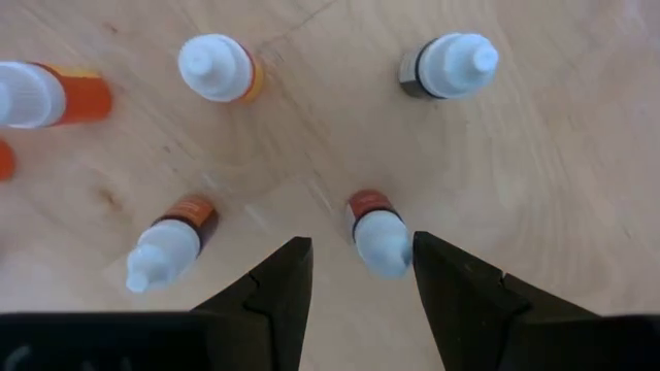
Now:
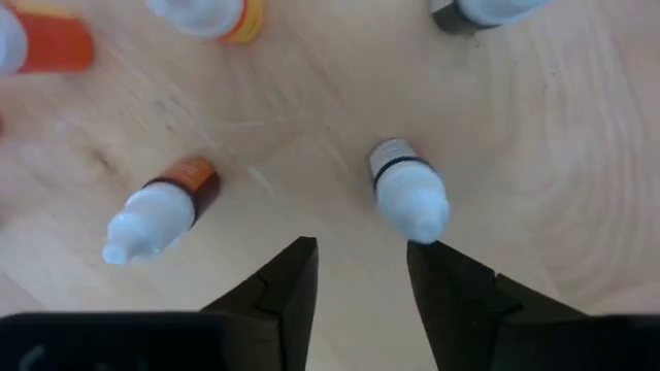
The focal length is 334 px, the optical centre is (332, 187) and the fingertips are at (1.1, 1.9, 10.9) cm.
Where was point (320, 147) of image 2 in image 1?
[308, 189]
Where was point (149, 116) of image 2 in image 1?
[156, 160]
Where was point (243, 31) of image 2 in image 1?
[250, 94]
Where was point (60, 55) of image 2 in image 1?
[86, 108]
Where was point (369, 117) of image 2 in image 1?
[349, 166]
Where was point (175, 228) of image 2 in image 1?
[185, 258]
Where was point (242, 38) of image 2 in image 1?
[247, 98]
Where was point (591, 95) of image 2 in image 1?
[525, 147]
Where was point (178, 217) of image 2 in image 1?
[188, 249]
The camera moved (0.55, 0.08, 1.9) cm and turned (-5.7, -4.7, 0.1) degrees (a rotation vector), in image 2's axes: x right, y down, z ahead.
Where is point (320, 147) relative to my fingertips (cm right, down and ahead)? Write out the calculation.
In image 1: (308, 189)
Lens distortion: small, but the parallax is too slight for a reliable depth
Estimated depth ≈ 11.7 cm
Right of the camera = (x − centre x) × depth / focal length = (320 − 332) × 11.7 / 334 = -0.4 cm
Down from the camera = (y − centre y) × depth / focal length = (147 − 187) × 11.7 / 334 = -1.4 cm
From the fingertips = (right, down, depth) − fingertips = (-0.4, -1.4, 11.7) − (1.1, 1.9, 10.9) = (-1.5, -3.3, 0.8) cm
Between the fingers? no
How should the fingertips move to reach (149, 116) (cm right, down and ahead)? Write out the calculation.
In image 1: (156, 160)
Lens distortion: small
Corrected for the turn = (156, 160) rotated by (5.7, 4.7, -0.1) degrees = (188, 128)
Parallax in x = 188 − 149 = 39 px
Pixels from centre = 188 − 332 = -144 px
Depth = (focal length × move right − pixels from centre × move ahead) / parallax = (334 × 0.55 − (-144) × 1.9) / 39 = (183.7 − (-273.6)) / 39 = 457.3 / 39 = 11.7 cm
Right of the camera = (x − centre x) × depth / focal length = (149 − 332) × 11.7 / 334 = -6.4 cm
Down from the camera = (y − centre y) × depth / focal length = (116 − 187) × 11.7 / 334 = -2.5 cm
From the fingertips = (right, down, depth) − fingertips = (-6.4, -2.5, 11.7) − (1.1, 1.9, 10.9) = (-7.5, -4.4, 0.8) cm
Between the fingers? no
